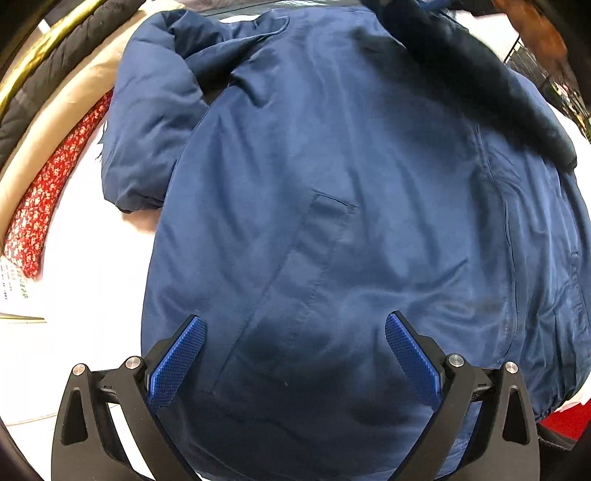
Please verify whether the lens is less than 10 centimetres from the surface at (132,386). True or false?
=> true
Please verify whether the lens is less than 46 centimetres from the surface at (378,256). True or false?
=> true
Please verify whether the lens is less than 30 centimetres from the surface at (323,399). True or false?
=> true
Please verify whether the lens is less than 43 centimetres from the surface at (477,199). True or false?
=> true
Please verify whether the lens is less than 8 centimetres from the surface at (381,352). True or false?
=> false
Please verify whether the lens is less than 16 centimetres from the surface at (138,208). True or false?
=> false
